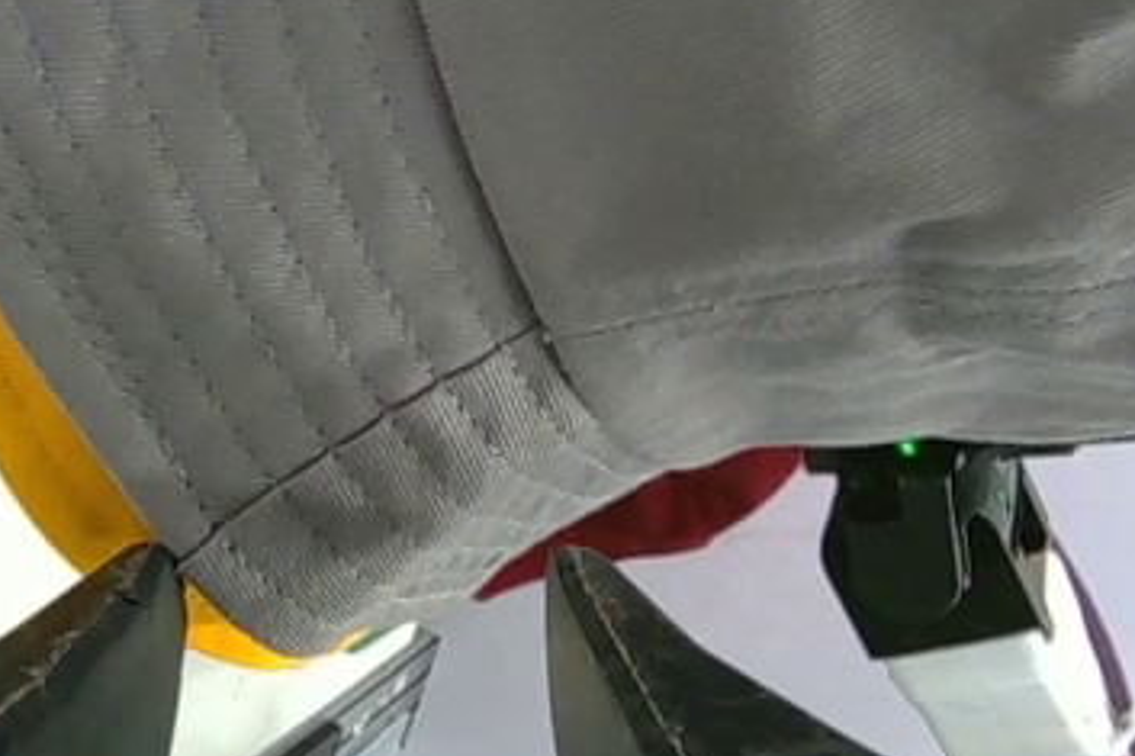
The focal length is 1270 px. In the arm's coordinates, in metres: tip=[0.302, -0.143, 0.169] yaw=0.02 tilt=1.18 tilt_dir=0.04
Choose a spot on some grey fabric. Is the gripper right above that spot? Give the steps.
Grey fabric: at (471, 88)
Going straight down, the gripper lands at: (361, 572)
Error right in the image ≈ 0.016 m
Error up in the image ≈ 0.059 m
Image right, in the arm's axes = (cos(yaw), sin(yaw)) = (cos(0.02), sin(0.02)) = (1.000, 0.020)
Image up, in the arm's axes = (-sin(yaw), cos(yaw)) = (-0.020, 1.000)
Move = error right × image right + error up × image up = 0.016 × (1.000, 0.020) + 0.059 × (-0.020, 1.000) = (0.015, 0.059) m
Target = tip + move = (0.302, -0.143) + (0.015, 0.059) = (0.317, -0.084) m
Length of the move = √(0.015² + 0.059²) = 0.061 m
Lined up (within 0.02 m)? 0.061 ≥ 0.02, so no
